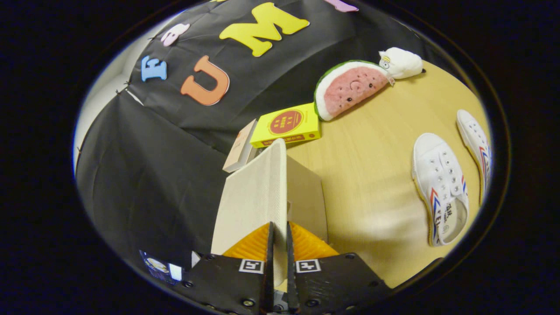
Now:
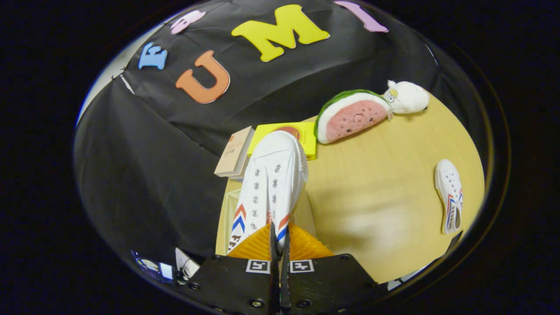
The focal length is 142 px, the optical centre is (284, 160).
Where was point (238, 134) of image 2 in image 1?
[244, 129]
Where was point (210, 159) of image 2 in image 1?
[220, 159]
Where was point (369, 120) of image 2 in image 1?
[369, 86]
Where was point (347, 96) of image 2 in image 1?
[338, 67]
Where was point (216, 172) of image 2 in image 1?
[224, 168]
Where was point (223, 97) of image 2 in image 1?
[226, 97]
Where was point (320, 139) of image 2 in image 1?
[322, 115]
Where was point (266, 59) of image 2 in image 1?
[257, 54]
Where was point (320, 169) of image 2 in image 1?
[326, 147]
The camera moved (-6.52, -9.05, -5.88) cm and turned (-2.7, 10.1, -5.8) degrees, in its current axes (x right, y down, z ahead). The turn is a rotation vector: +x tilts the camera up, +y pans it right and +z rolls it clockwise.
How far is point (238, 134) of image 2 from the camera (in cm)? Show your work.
Match in image 1: (244, 129)
Lens distortion: too large to triangulate
Depth ≈ 71.3 cm
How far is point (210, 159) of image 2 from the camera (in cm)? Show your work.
Match in image 1: (220, 159)
Lens distortion: too large to triangulate
Depth ≈ 97.0 cm
